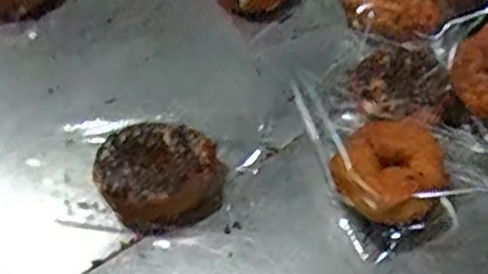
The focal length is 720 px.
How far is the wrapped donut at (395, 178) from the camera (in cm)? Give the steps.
Endpoints: (329, 171), (445, 171)
Real size ~ 9.3 cm
Size in pixels = 445 - 329 = 116 px
Depth = focal length * real size / size in pixels = 720 * 9.3 / 116 = 57.7 cm
